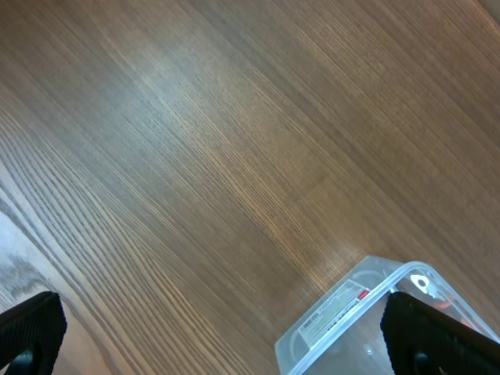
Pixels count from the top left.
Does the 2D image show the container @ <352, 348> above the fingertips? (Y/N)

N.

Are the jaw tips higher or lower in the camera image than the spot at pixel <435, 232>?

In the camera image, the jaw tips appear lower than the spot at pixel <435, 232>.

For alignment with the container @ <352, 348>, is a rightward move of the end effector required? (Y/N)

Y

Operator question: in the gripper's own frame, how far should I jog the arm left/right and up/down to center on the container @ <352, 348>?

The gripper should go 5.9 in right and 10.8 in down.

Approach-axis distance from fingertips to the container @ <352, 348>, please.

Roughly 8.1 in ahead of the tips.

